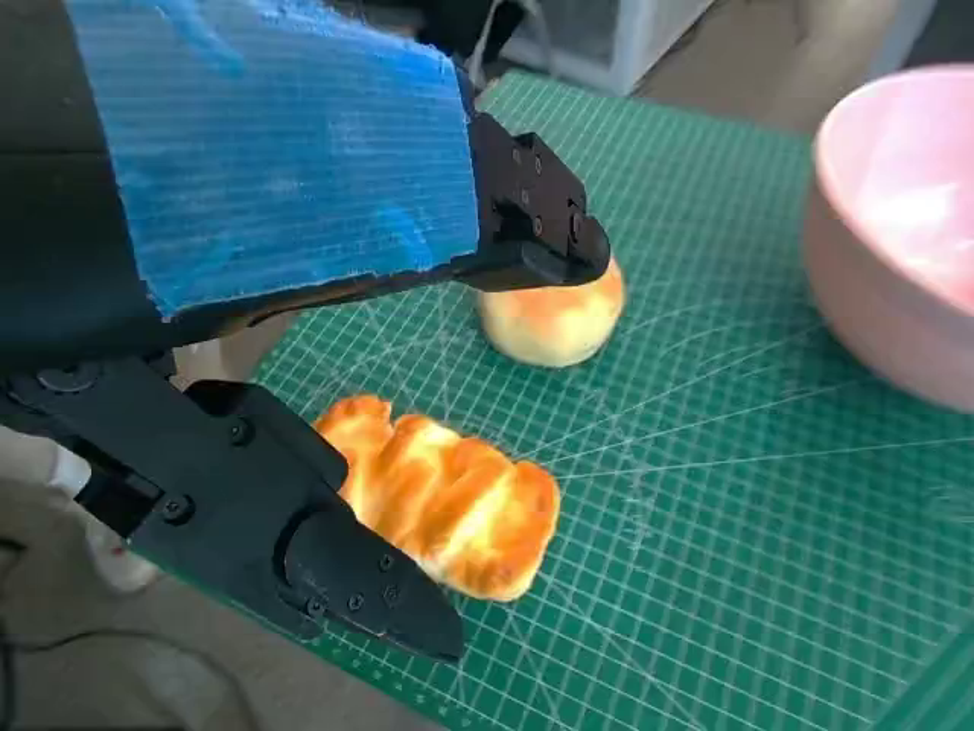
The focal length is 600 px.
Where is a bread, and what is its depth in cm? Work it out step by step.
Pixel: (550, 326)
Edges: (489, 338), (623, 304)
Size in pixels = sqrt((623 - 489)^2 + (338 - 304)^2) = 138 px
True size: about 7.1 cm
Depth = focal length * true size / size in pixels = 600 * 7.1 / 138 = 30.9 cm
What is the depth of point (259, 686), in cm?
77.0
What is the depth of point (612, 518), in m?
0.271
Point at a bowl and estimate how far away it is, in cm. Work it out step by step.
Pixel: (891, 201)
Edges: (888, 76), (888, 379)
Size in pixels = 379 - 76 = 303 px
True size: about 15.9 cm
Depth = focal length * true size / size in pixels = 600 * 15.9 / 303 = 31.5 cm
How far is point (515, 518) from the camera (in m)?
0.237
